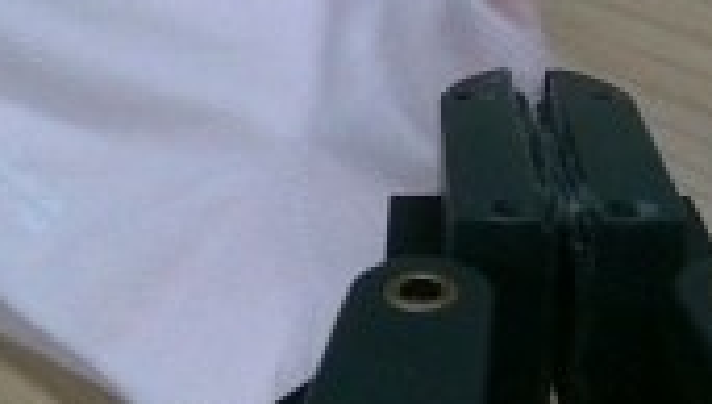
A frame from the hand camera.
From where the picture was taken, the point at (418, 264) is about 8 cm away.
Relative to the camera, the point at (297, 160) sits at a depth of 17 cm.
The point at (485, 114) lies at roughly 10 cm from the camera.
